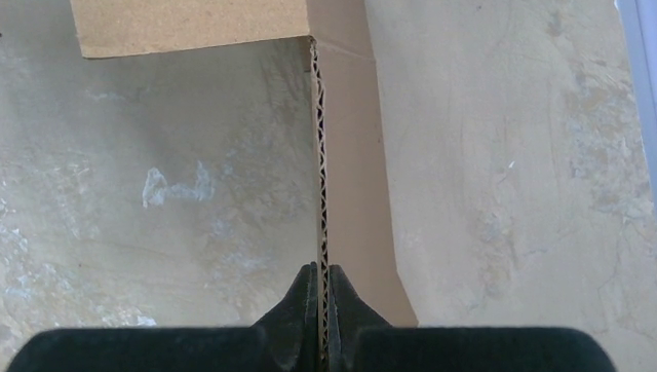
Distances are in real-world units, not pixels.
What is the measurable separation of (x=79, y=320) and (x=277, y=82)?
0.26 metres

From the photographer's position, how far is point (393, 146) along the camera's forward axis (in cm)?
39.5

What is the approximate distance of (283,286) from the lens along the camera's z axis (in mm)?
390

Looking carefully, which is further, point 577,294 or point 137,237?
point 577,294

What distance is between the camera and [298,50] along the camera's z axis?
372 millimetres

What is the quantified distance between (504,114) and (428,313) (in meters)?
0.20

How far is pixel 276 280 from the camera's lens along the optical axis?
38.9cm

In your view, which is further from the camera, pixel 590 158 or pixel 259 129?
pixel 590 158

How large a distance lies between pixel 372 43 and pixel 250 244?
0.20m

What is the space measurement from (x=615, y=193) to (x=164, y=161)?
0.43 metres

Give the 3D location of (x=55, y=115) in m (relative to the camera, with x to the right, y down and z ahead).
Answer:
(-0.215, -0.055, 0.347)

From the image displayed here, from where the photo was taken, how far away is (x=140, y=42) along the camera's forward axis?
110 mm

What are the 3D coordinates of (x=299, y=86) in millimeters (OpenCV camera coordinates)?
(-25, -84, 375)

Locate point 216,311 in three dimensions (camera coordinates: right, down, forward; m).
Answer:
(-0.097, 0.108, 0.383)

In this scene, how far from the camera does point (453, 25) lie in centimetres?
39.3

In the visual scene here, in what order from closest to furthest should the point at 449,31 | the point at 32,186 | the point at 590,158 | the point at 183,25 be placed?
the point at 183,25 < the point at 32,186 < the point at 449,31 < the point at 590,158

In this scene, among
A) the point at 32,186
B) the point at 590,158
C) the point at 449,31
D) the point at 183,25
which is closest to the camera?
the point at 183,25

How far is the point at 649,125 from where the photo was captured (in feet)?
1.48

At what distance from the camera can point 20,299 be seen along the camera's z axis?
0.36 m

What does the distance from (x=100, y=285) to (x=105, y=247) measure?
3.2 cm

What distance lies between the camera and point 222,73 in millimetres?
364

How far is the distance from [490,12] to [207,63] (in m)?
0.25
